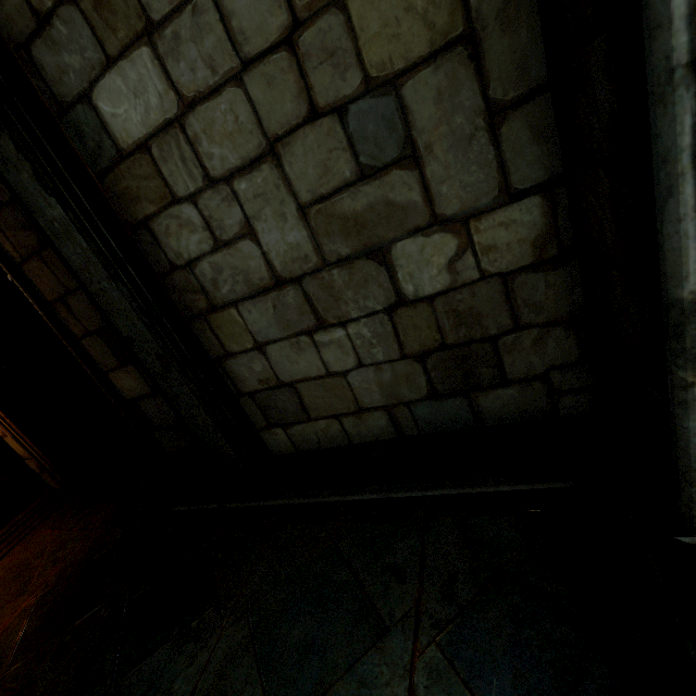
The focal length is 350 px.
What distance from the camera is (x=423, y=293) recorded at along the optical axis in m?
2.12

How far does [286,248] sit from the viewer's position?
7.23 ft

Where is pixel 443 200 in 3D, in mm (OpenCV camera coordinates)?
(502, -777, 1835)

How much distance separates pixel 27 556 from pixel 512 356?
5.42m

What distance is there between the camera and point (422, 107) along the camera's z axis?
65.7 inches

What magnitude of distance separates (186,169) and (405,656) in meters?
2.90

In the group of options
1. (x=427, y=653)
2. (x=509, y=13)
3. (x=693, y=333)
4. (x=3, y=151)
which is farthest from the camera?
(x=3, y=151)

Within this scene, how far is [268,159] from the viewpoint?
1.97 m

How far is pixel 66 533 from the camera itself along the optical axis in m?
3.98

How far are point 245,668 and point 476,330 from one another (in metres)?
2.33

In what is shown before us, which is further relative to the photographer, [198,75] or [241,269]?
[241,269]

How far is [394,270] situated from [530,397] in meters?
1.22

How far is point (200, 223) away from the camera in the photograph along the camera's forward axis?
229cm

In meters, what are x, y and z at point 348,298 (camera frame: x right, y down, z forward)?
(0.00, -0.32, 2.27)

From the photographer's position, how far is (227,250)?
2.34m

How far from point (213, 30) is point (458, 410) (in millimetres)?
2596

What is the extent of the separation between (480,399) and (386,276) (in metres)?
1.06

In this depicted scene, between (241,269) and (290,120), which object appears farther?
(241,269)

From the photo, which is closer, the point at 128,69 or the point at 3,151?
the point at 128,69

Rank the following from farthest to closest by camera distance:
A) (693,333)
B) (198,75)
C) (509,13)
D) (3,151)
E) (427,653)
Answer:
(3,151)
(198,75)
(427,653)
(509,13)
(693,333)

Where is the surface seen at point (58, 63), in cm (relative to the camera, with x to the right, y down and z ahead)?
(-169, -166, 203)

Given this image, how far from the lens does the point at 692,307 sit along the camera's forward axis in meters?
0.74

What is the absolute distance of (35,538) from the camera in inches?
164
